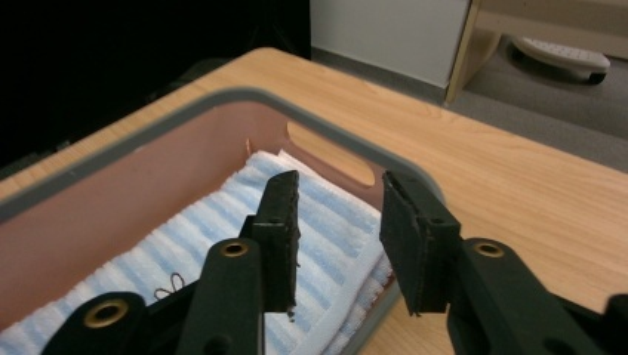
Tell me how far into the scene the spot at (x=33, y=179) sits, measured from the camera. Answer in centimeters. About 31.8 centimeters.
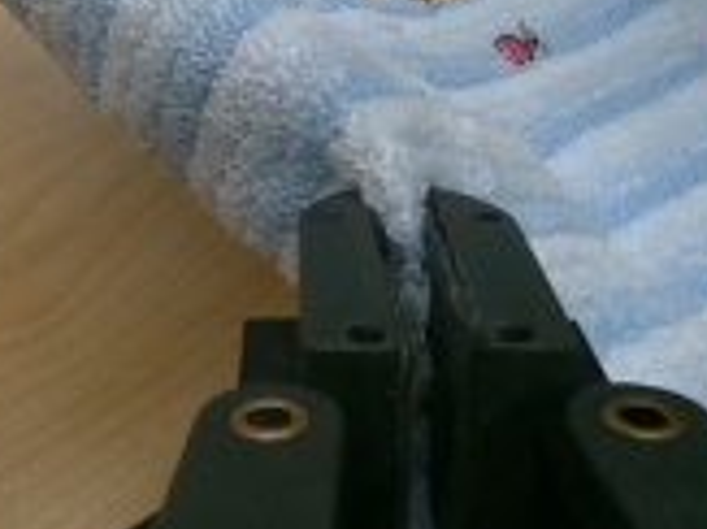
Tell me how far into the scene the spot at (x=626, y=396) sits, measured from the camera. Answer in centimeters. About 7.6 centimeters.
